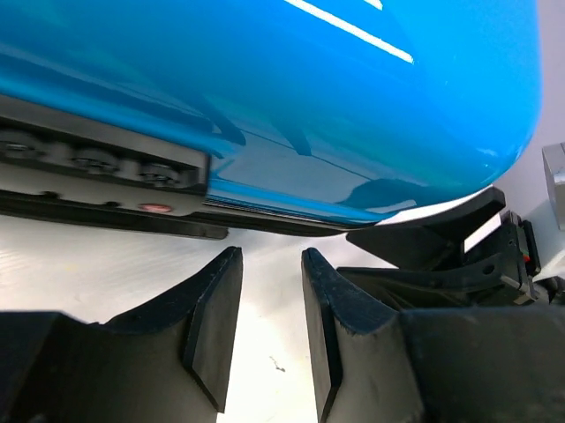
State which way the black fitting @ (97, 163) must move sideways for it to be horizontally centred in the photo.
right
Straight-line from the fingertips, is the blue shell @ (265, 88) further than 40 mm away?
Yes.
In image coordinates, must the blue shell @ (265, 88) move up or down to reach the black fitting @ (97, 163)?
down
